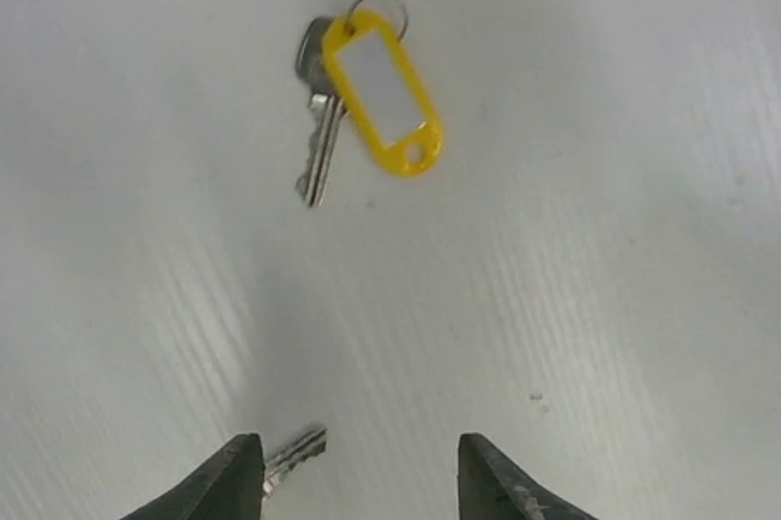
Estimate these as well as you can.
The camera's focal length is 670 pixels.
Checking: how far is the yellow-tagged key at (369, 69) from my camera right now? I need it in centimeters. 19.3 centimeters
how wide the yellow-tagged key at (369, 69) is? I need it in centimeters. 2.2 centimeters
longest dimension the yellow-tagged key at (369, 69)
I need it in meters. 0.049 meters
